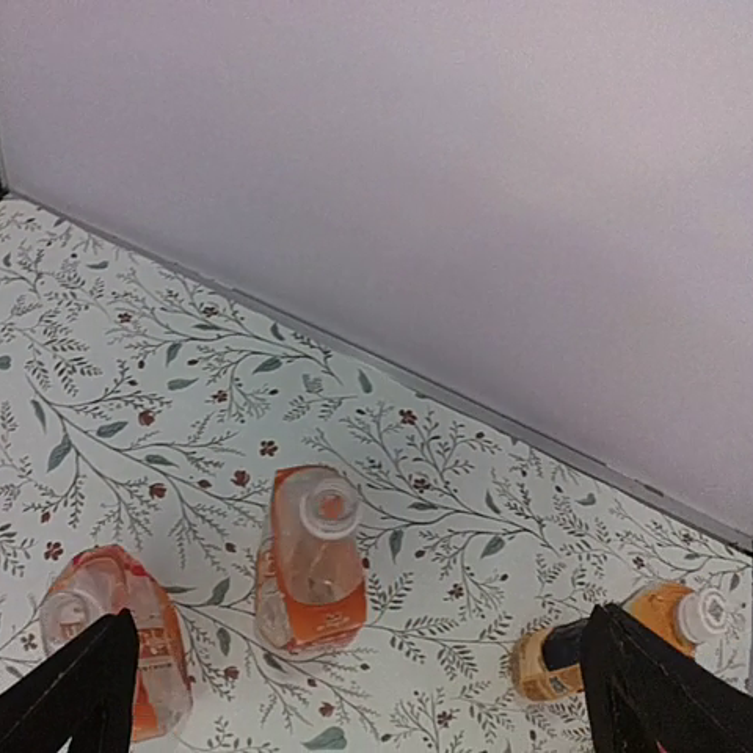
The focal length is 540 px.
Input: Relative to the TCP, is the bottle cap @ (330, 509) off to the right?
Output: nope
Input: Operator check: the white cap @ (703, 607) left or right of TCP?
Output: right
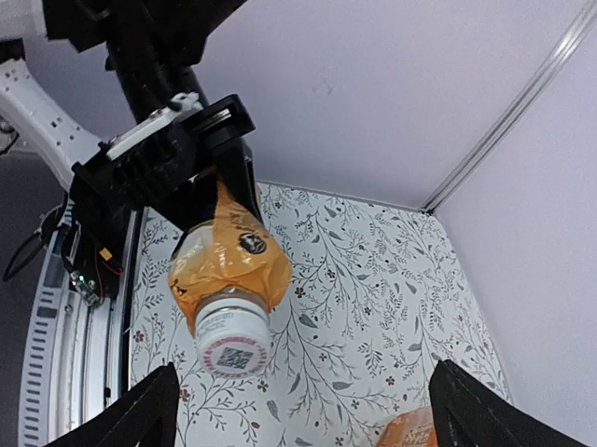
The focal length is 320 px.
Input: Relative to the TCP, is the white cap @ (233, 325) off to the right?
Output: nope
